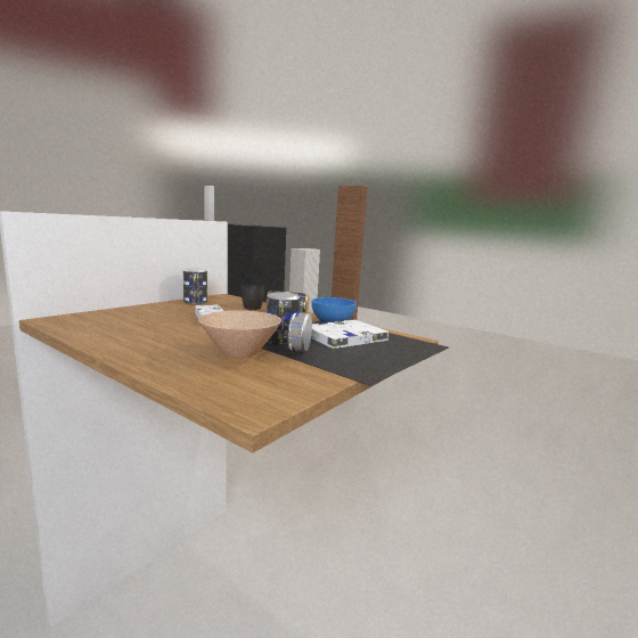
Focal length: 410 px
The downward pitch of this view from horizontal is 13°.
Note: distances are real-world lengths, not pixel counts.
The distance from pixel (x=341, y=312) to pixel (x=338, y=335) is 15.6 cm.
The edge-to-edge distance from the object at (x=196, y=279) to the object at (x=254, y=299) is 12.0 cm.
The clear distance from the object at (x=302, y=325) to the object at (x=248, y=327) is 1.7 cm.
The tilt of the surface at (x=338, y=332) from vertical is 89°.
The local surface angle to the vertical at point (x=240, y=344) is 36°.
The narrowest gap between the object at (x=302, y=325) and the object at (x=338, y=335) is 4.0 cm.
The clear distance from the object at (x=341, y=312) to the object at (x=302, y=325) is 17.9 cm.
